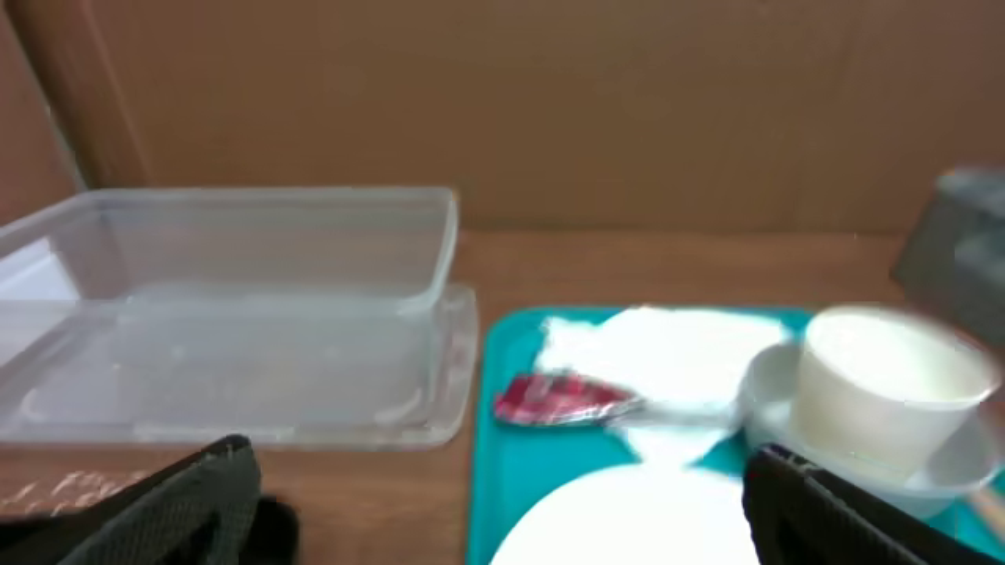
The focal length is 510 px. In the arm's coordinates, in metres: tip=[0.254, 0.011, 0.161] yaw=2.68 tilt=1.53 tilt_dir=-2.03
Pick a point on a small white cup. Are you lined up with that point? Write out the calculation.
Small white cup: at (899, 379)
Going straight down, the gripper lands: below the image
Offset right in the image ≈ 0.194 m
Offset up in the image ≈ 0.128 m
Image right, in the arm's axes = (cos(yaw), sin(yaw)) = (cos(2.68), sin(2.68)) = (-0.895, 0.445)
Image up, in the arm's axes = (-sin(yaw), cos(yaw)) = (-0.445, -0.895)
Move = offset right · image right + offset up · image up = 0.194 · (-0.895, 0.445) + 0.128 · (-0.445, -0.895) = (-0.231, -0.028) m
Target = tip + move = (0.254, 0.011) + (-0.231, -0.028) = (0.023, -0.017) m
Length of the move = √((-0.231)² + (-0.028)²) = 0.233 m
Lined up (within 0.02 m)? 0.233 ≥ 0.02, so no
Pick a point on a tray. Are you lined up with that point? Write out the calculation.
Tray: at (525, 460)
Going straight down, the gripper lands: below the image
Offset right in the image ≈ 0.015 m
Offset up in the image ≈ 0.149 m
Image right, in the arm's axes = (cos(yaw), sin(yaw)) = (cos(2.68), sin(2.68)) = (-0.895, 0.445)
Image up, in the arm's axes = (-sin(yaw), cos(yaw)) = (-0.445, -0.895)
Move = offset right · image right + offset up · image up = 0.015 · (-0.895, 0.445) + 0.149 · (-0.445, -0.895) = (-0.080, -0.127) m
Target = tip + move = (0.254, 0.011) + (-0.080, -0.127) = (0.174, -0.116) m
Length of the move = √((-0.080)² + (-0.127)²) = 0.150 m
Lined up (within 0.02 m)? 0.150 ≥ 0.02, so no
